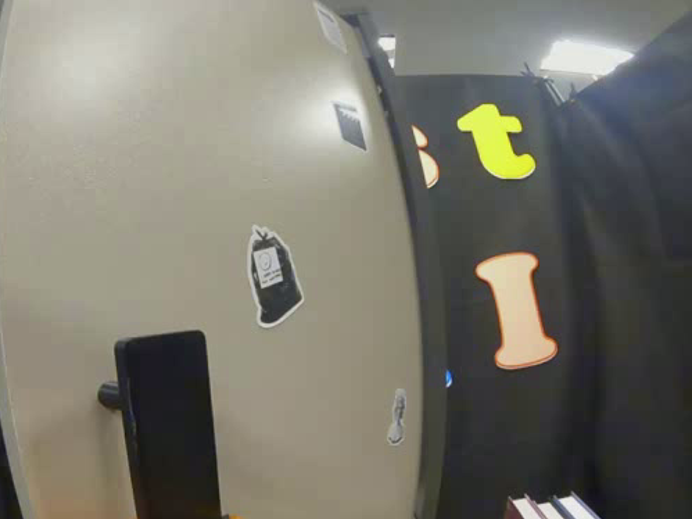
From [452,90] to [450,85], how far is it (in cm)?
2.7

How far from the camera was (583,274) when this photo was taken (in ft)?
3.666

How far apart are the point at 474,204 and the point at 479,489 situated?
2.784 ft

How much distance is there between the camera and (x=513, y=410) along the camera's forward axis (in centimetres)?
105.3

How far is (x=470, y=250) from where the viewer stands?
3.951 feet

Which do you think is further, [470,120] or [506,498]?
[470,120]

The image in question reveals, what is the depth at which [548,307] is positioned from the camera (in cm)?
111.2

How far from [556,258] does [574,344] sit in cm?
25.4

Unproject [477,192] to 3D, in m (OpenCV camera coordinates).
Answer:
(0.382, -0.222, 1.248)

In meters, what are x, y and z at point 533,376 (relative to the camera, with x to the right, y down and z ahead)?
(0.500, 0.307, 1.067)

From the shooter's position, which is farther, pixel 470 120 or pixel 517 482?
pixel 470 120

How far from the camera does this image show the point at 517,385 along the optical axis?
1070 millimetres

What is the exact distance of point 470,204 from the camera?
1.240 m

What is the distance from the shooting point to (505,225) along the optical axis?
1202 millimetres

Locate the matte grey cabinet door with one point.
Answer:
(185, 228)

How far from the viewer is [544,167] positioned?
1.229 metres

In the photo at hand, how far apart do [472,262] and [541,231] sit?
23.4 cm
